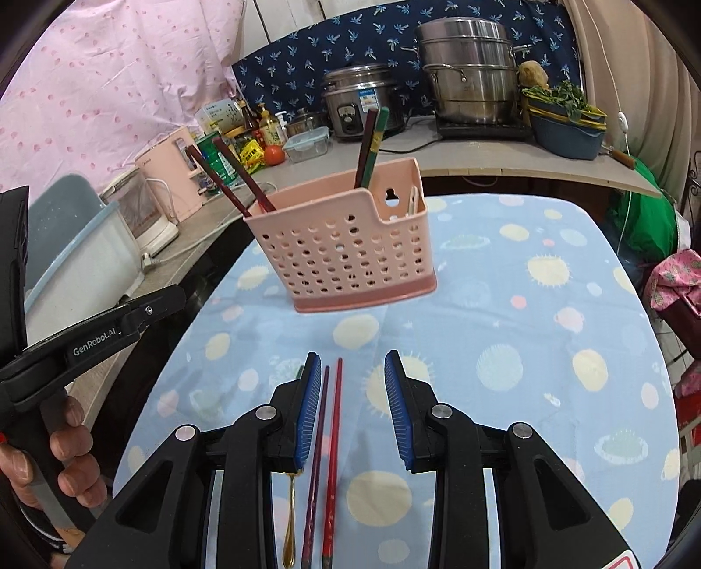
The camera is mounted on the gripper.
### Give the depth of the spot at x=370, y=310 relative to the camera.
~32.3 cm.

### Any idea how far the spot at x=533, y=201 is from the spot at x=370, y=310?
~37.2 cm.

### What's the distance to the spot at x=533, y=201 from the camera position?
~39.8 cm.

### Who's farther from the camera here, the spot at x=462, y=262 or the spot at x=579, y=306?
The spot at x=462, y=262.

### How far is the spot at x=462, y=262 from the spot at x=320, y=426?
~26.1 cm.

### Compared with the spot at x=395, y=114, is the spot at x=414, y=435 closer to the camera? Return a boolean.
True

